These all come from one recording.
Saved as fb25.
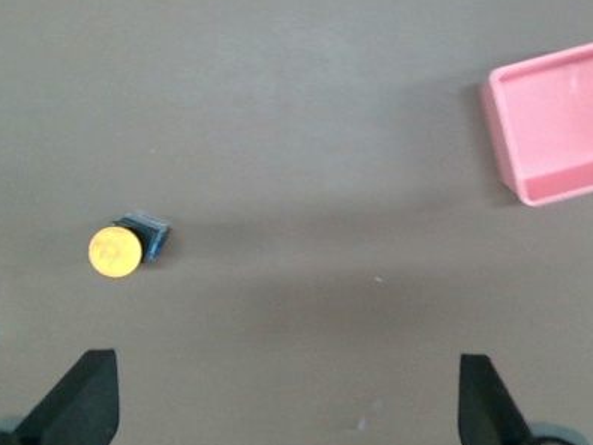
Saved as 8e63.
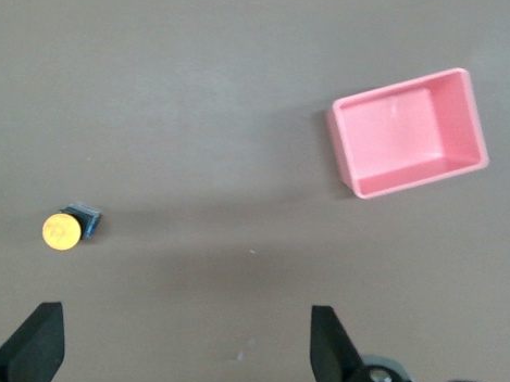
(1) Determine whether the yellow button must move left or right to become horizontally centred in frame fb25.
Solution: right
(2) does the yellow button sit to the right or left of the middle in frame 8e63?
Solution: left
